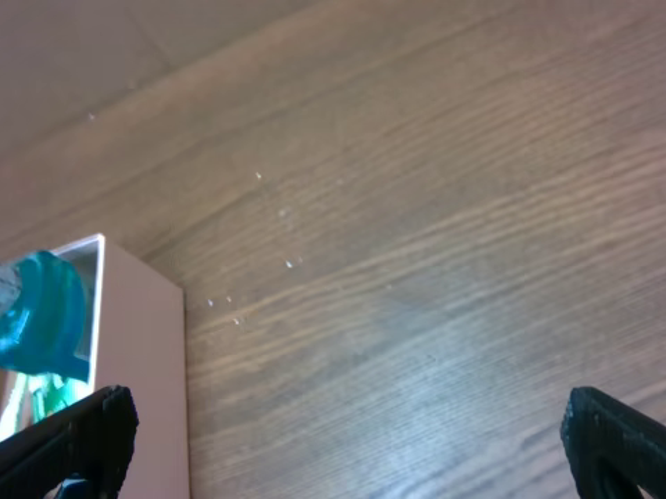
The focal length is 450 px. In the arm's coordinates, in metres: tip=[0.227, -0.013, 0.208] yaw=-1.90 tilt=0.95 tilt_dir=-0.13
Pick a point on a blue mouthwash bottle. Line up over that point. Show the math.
Blue mouthwash bottle: at (21, 297)
Where the gripper would land: (435, 463)
Error right in the image ≈ -0.218 m
Error up in the image ≈ 0.081 m
Image right, in the arm's axes = (cos(yaw), sin(yaw)) = (cos(-1.90), sin(-1.90)) = (-0.323, -0.946)
Image up, in the arm's axes = (-sin(yaw), cos(yaw)) = (0.946, -0.323)
Move = error right × image right + error up × image up = -0.218 × (-0.323, -0.946) + 0.081 × (0.946, -0.323) = (0.147, 0.180) m
New position = tip + move = (0.227, -0.013) + (0.147, 0.180) = (0.374, 0.167) m
Length of the move = √(0.147² + 0.180²) = 0.232 m
Lined up before moving (within 0.02 m)? 0.232 ≥ 0.02, so no
